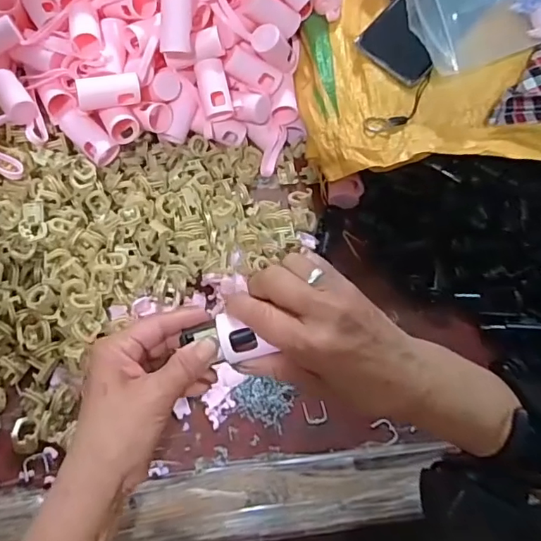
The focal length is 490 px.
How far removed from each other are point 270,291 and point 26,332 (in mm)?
241

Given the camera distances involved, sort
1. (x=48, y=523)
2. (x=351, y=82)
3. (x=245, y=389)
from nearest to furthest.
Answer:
(x=48, y=523) → (x=245, y=389) → (x=351, y=82)

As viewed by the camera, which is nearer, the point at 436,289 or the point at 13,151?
the point at 13,151

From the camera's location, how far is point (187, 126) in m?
0.507

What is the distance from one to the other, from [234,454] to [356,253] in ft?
0.746

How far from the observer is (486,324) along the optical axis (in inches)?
20.20

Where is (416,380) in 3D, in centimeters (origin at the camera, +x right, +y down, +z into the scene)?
(7.9, 5.8, 31.9)

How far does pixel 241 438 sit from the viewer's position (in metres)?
0.445

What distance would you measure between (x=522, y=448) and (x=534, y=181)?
0.324 m

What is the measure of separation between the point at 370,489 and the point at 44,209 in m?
0.361

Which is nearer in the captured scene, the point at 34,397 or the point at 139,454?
the point at 139,454

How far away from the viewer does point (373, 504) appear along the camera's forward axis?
1.413 feet

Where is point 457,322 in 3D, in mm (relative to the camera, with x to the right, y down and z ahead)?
(168, 41, 519)

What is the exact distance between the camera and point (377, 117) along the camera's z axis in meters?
0.490

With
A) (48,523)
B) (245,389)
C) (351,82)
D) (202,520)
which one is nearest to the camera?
(48,523)

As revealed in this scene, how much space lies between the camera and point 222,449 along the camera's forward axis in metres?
0.438

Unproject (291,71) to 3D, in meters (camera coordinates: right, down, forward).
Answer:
(0.024, -0.232, 0.547)

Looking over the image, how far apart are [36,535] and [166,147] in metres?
0.381

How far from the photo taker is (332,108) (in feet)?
1.646

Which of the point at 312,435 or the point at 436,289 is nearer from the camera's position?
the point at 312,435

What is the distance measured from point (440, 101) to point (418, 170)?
0.238 feet

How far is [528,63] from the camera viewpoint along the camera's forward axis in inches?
19.07

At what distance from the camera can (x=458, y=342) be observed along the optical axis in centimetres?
51.9
